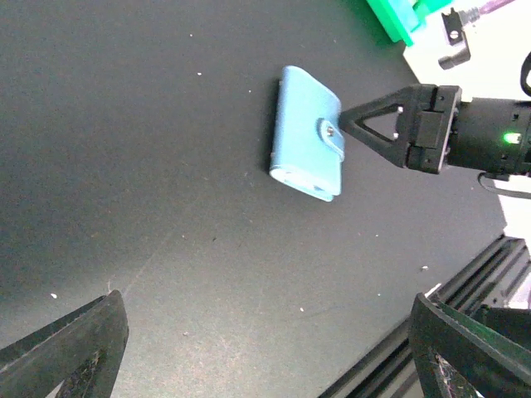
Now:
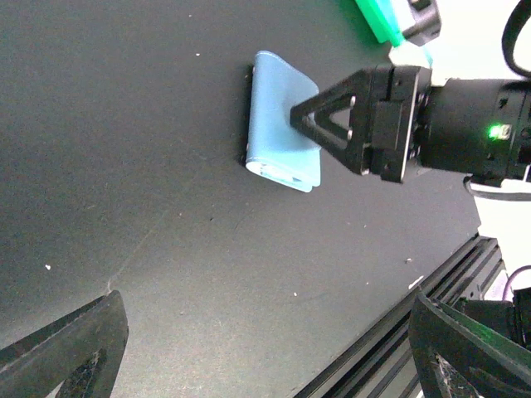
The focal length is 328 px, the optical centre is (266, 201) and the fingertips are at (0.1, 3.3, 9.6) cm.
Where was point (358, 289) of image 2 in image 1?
[369, 301]
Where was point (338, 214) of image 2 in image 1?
[355, 224]
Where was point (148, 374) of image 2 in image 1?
[151, 394]
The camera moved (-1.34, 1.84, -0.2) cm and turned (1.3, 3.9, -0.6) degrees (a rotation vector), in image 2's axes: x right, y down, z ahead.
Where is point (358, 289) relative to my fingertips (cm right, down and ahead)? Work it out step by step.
Same point in image 1: (369, 301)
Lens distortion: small
With the camera's turn undone = (369, 301) rotated by (-1.3, -3.9, 0.6) degrees = (345, 308)
Parallax in y = 308 - 289 = 19 px
Pixels from centre = 308 - 201 = 107 px
Depth = (focal length * move down - pixels from centre * move ahead) / parallax = (328 * 1.84 - 107 * (-0.2)) / 19 = (603.52 - (-21.4)) / 19 = 624.92 / 19 = 32.9 cm
Right of the camera = (x - centre x) * depth / focal length = (358 - 266) * 32.9 / 328 = 9.2 cm
Down from the camera = (y - centre y) * depth / focal length = (289 - 201) * 32.9 / 328 = 8.8 cm
From the fingertips = (right, down, depth) - fingertips = (9.2, 8.8, 32.9) - (0.1, 3.3, 9.6) = (9.1, 5.5, 23.3) cm
Between the fingers? no
